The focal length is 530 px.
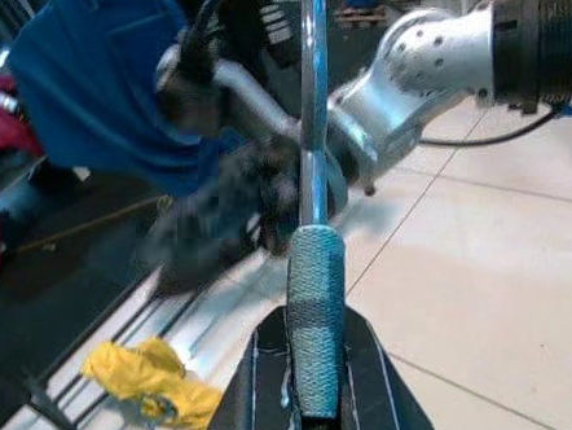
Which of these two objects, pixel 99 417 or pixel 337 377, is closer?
pixel 337 377

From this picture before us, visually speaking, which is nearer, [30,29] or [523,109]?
[523,109]

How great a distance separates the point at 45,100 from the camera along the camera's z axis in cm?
96.0

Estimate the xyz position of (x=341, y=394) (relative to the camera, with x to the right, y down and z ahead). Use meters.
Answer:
(0.008, 0.027, 0.078)

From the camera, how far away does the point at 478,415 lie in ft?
2.843

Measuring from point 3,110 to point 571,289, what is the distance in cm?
150.7

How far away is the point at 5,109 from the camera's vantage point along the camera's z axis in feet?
4.903

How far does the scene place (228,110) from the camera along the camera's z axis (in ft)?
1.130

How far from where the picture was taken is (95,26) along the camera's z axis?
88.2cm

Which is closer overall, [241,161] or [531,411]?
[241,161]

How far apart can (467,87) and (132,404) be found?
964 millimetres

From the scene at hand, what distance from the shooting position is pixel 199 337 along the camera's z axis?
113.6 cm

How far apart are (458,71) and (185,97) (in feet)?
0.546

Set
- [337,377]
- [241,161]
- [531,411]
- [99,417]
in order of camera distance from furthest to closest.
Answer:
[99,417] > [531,411] > [241,161] > [337,377]

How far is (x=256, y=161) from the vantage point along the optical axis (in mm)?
307

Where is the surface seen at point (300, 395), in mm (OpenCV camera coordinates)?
(2, 27, 77)

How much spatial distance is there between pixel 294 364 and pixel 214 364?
1.043m

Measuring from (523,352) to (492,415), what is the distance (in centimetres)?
12.9

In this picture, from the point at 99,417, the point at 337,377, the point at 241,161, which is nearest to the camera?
the point at 337,377

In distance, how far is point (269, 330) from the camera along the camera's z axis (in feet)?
0.290

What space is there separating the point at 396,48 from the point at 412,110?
38 mm

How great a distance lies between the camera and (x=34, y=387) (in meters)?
1.042

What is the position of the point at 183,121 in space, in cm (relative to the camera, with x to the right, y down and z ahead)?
(-6.9, -6.2, 34.9)
